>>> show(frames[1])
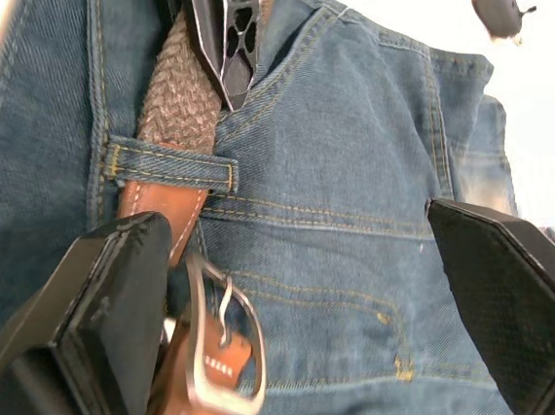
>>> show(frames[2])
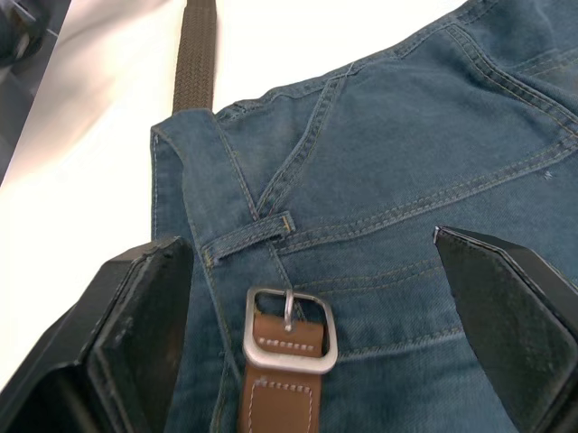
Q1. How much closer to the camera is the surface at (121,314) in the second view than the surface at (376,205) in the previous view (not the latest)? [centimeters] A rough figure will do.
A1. 17 centimeters

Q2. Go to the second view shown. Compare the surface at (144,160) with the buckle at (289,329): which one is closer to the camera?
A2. The buckle at (289,329)

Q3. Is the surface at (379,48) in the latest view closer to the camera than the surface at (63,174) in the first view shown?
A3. No

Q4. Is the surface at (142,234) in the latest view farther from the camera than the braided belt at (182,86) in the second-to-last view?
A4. Yes

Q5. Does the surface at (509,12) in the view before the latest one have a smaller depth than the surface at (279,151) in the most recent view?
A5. No

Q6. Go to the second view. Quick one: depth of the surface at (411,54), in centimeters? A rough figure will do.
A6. 29 centimeters

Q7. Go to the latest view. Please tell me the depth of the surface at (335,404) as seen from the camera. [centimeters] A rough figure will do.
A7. 15 centimeters

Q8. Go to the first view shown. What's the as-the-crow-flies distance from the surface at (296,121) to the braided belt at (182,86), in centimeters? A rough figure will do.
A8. 7 centimeters

